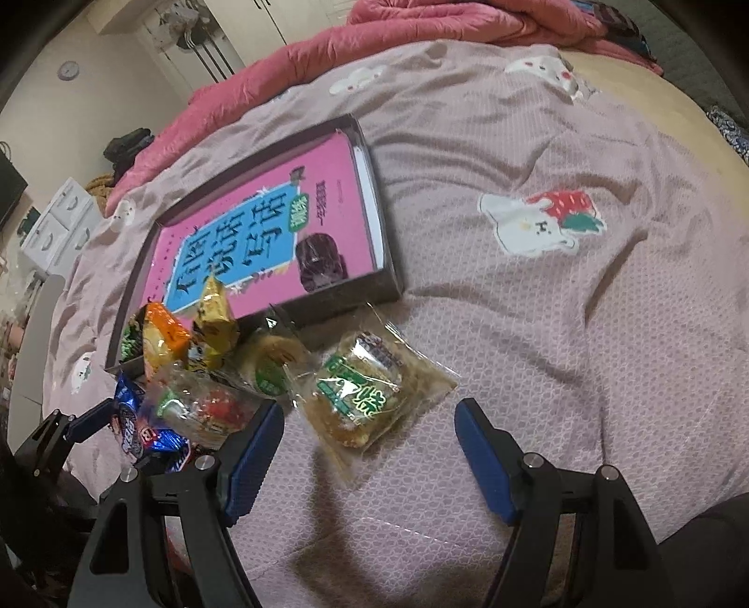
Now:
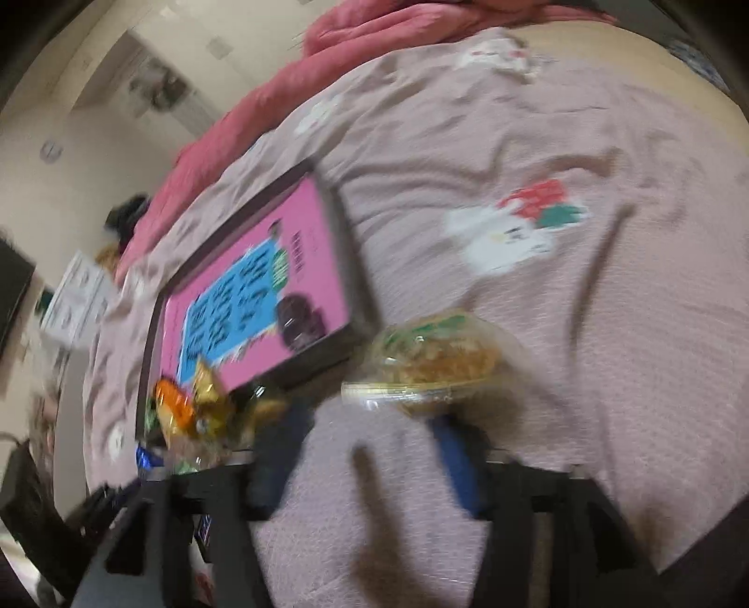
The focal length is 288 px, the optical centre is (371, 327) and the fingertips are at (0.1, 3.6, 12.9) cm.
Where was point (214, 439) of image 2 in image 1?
[205, 372]
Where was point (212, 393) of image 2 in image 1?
[224, 313]
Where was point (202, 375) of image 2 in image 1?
[212, 295]
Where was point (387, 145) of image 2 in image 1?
[429, 121]
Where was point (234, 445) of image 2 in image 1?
[232, 377]
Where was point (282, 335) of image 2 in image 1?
[303, 270]
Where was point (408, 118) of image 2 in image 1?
[453, 103]
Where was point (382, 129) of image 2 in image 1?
[425, 106]
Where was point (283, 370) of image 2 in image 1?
[298, 305]
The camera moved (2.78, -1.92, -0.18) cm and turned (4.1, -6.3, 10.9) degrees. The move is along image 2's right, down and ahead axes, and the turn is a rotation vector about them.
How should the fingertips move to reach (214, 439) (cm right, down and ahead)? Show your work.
In image 1: (205, 372)
Lens distortion: too large to triangulate
Depth by eye ≈ 14.6 cm
Right of the camera ≈ -9.5 cm
Down from the camera ≈ 6.8 cm
From the fingertips = (right, down, depth) - fingertips = (-9.5, 6.8, 14.6) - (0.1, 3.6, 12.9) = (-9.6, 3.2, 1.7) cm
Would closing now pinch that exact spot? no
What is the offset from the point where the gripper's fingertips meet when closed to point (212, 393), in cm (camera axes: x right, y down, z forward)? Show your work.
In image 1: (224, 313)
Lens distortion: too large to triangulate
Depth by eye ≈ 12.9 cm
Right of the camera ≈ -8.1 cm
Down from the camera ≈ 3.4 cm
From the fingertips = (right, down, depth) - fingertips = (-8.1, 3.4, 12.9) - (0.1, 3.6, 12.9) = (-8.2, -0.2, 0.0) cm
Would closing now pinch that exact spot? no
